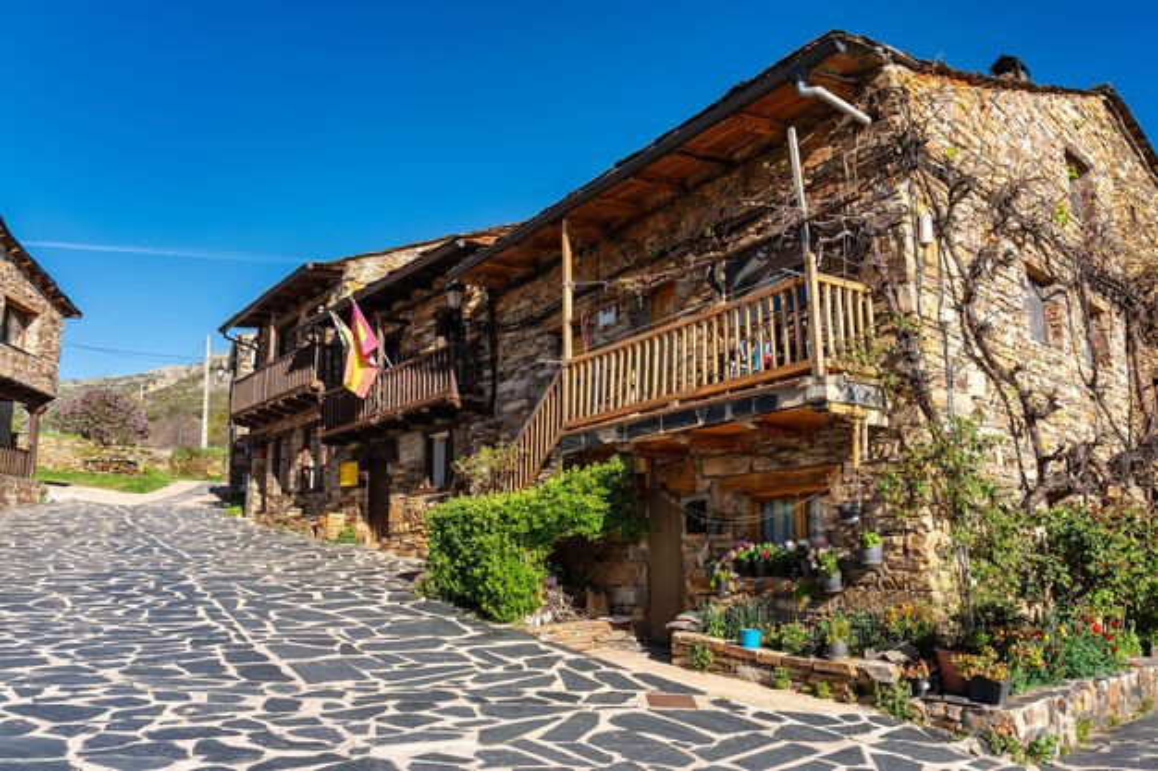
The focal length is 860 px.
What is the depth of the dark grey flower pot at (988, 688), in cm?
651.2
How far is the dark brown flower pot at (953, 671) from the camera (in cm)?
692.2
